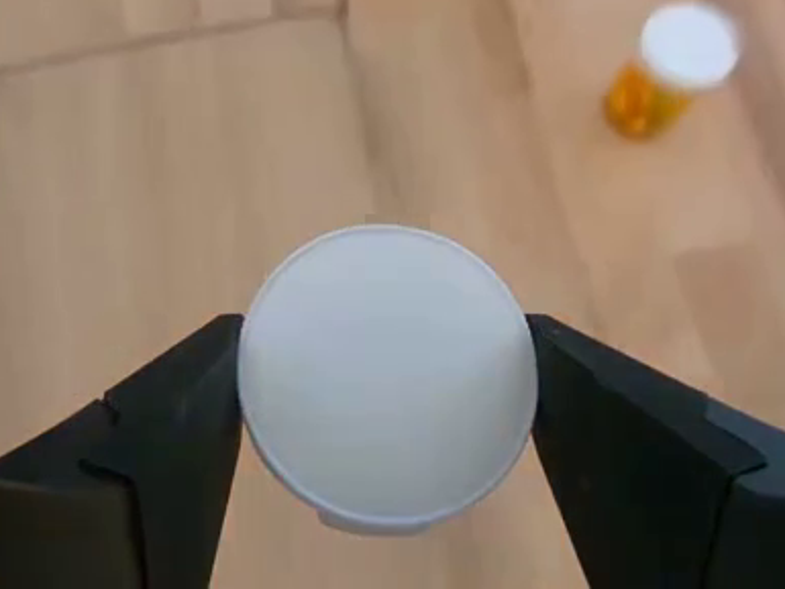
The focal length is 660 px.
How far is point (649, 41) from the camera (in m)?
0.31
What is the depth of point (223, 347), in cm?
9.1
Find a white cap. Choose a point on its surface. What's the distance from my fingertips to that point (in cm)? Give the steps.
Where the fingertips would meet: pixel (390, 340), depth ≈ 10.9 cm
White cap: pixel (384, 351), depth ≈ 9.4 cm
Ahead = object depth - fingertip depth = 9.4 - 10.9 = -1.5 cm
Right of the fingertips ≈ -0.2 cm
Down from the fingertips ≈ -0.1 cm
Distance = √(ahead² + right² + down²) = √((-1.5)² + (-0.2)² + (-0.1)²) = 1.5 cm
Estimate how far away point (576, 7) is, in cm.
39.5
